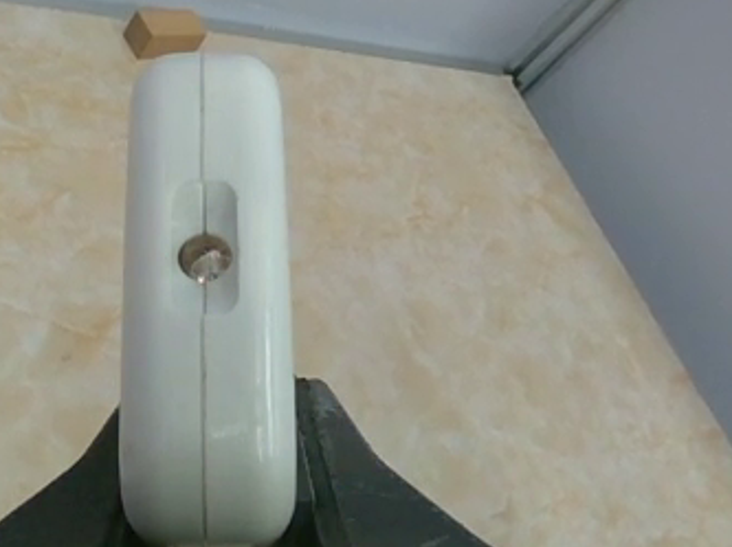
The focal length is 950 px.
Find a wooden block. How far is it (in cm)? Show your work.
Location: (161, 27)
Endpoints: (124, 34), (205, 34)
Size in pixels = 205 - 124 = 81 px
Actual size ≈ 5.6 cm
Distance from the camera = focal length × actual size / size in pixels = 950 × 5.6 / 81 = 65.7 cm
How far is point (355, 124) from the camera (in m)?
0.75
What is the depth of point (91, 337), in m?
0.51
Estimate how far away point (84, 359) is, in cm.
50.1
